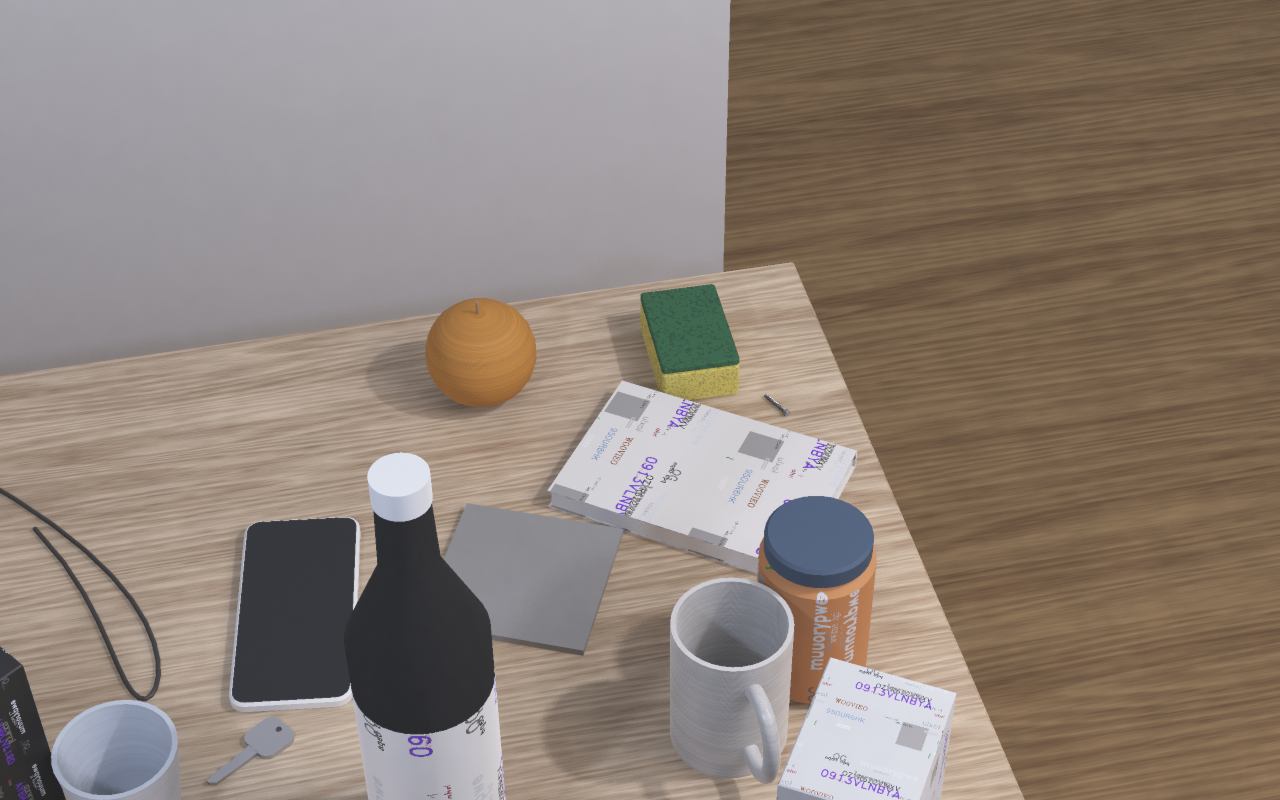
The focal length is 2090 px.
Question: How far back from the lens is the key at pixel <257, 745> (metres)?
Answer: 1.26

Question: So how far away from us is the book at pixel <693, 474> in this picture (metres)?
Answer: 1.41

Question: What is the distance between the camera and the tile at pixel <535, 574> (metres)?
Answer: 1.36

Question: which is deeper pixel <1247, 556> or pixel <61, 3>
Answer: pixel <1247, 556>

Question: what depth is pixel <44, 269> at
(Unit: metres)
Answer: 1.76

